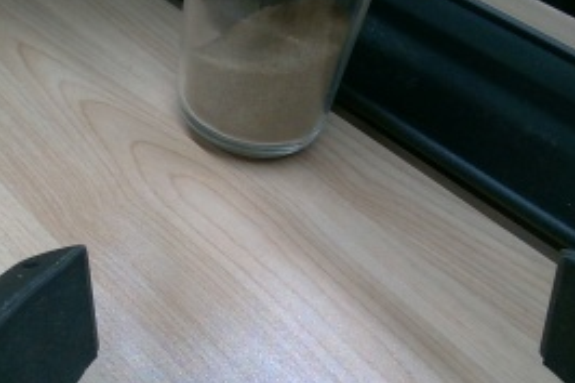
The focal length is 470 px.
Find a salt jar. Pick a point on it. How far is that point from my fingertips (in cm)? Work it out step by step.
Where the fingertips would meet: pixel (313, 256), depth ≈ 11.2 cm
Salt jar: pixel (271, 18), depth ≈ 14.0 cm
Forward = object depth - fingertip depth = 14.0 - 11.2 = 2.8 cm
Right of the fingertips ≈ -1.0 cm
Down from the fingertips ≈ -6.9 cm
Distance = sqrt(forward^2 + right^2 + down^2) = sqrt(2.8^2 + (-1.0)^2 + (-6.9)^2) = 7.5 cm
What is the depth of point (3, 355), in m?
0.063
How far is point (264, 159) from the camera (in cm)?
18.4
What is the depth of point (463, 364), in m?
0.141
